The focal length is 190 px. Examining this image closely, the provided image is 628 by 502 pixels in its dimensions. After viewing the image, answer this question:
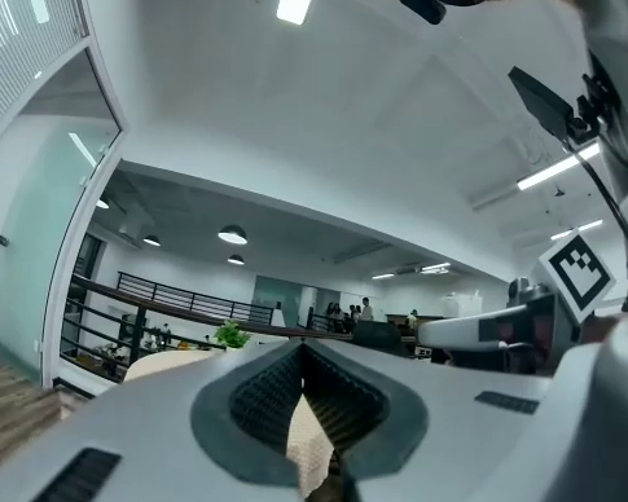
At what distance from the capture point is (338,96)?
2187 mm

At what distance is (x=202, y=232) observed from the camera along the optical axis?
6372mm

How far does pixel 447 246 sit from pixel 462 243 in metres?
0.531

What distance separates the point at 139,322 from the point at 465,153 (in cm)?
461.1

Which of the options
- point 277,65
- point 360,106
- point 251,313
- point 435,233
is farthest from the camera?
point 251,313

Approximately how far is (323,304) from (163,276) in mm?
5901

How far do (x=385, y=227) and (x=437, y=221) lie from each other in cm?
115.0

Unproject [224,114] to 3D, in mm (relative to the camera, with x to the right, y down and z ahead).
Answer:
(-1025, -1600, 1842)

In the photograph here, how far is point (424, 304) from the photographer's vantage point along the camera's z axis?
6.206 metres

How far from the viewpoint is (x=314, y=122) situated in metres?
2.269

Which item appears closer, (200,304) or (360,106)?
(360,106)

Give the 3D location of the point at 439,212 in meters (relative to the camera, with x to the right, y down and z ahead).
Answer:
(2.011, -0.590, 2.823)

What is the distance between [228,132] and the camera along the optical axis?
5.928 feet

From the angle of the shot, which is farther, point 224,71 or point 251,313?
point 251,313

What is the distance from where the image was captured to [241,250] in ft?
21.847

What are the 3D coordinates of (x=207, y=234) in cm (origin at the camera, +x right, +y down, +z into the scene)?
(-382.7, -56.6, 644.1)

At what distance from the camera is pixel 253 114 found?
1978 millimetres

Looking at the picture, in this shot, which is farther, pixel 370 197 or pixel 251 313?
pixel 251 313

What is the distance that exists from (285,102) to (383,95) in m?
1.306

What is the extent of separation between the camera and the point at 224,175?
167.1cm

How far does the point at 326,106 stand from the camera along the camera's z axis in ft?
7.726

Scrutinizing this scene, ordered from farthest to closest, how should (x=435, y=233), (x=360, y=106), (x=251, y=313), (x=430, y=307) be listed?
1. (x=251, y=313)
2. (x=430, y=307)
3. (x=435, y=233)
4. (x=360, y=106)

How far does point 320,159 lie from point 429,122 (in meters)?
1.756
